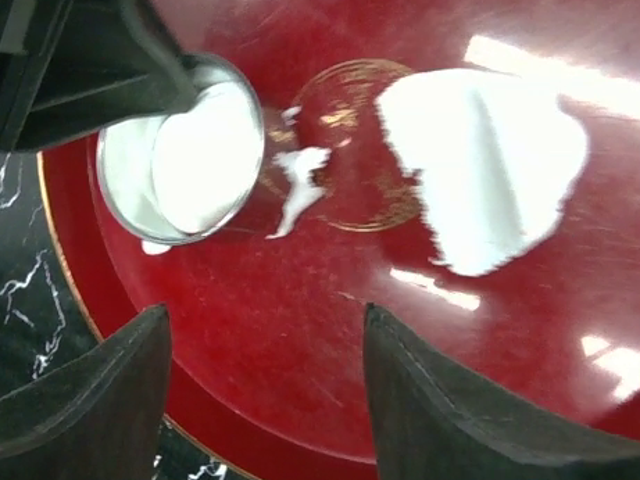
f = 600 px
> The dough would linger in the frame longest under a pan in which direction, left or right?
right
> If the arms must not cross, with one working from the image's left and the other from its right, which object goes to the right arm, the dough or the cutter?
the dough
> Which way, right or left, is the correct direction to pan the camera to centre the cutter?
left
